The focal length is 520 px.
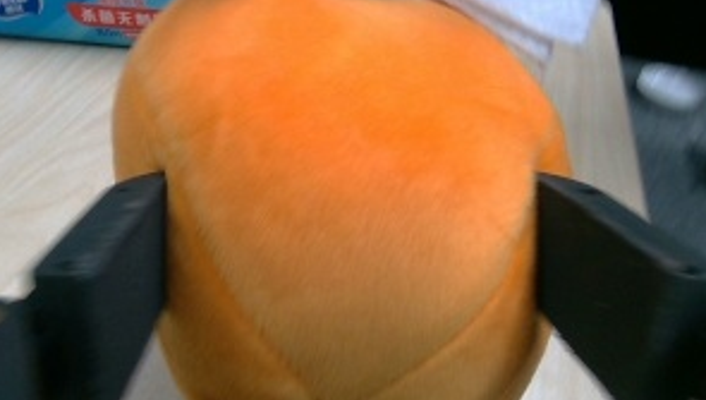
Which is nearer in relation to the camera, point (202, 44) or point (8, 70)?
point (202, 44)

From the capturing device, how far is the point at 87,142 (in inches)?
9.03

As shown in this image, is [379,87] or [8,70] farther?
[8,70]

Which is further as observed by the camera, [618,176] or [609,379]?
[618,176]

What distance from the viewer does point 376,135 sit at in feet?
0.257

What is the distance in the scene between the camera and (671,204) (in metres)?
1.221

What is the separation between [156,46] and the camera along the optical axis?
8.9 cm

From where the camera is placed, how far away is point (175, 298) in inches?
3.21

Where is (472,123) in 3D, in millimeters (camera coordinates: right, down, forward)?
(20, -13, 89)

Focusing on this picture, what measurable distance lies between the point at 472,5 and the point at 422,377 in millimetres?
88

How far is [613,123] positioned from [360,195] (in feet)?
0.846

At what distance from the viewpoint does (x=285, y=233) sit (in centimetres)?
7.3

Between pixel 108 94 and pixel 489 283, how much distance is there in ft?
0.777

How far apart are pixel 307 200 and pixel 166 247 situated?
26mm

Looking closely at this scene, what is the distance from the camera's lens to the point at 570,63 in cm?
32.6

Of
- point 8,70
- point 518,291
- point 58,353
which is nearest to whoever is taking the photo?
point 58,353

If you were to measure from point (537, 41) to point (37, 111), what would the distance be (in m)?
0.228

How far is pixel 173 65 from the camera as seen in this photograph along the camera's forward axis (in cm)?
8.5

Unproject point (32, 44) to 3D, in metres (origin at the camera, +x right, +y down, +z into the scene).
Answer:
(-0.184, -0.089, 0.275)

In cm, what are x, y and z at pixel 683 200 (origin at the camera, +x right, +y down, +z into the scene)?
(73.3, -0.3, 123.4)

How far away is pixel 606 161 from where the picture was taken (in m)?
0.266

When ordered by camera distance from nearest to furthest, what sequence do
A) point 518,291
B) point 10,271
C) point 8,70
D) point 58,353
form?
1. point 58,353
2. point 518,291
3. point 10,271
4. point 8,70
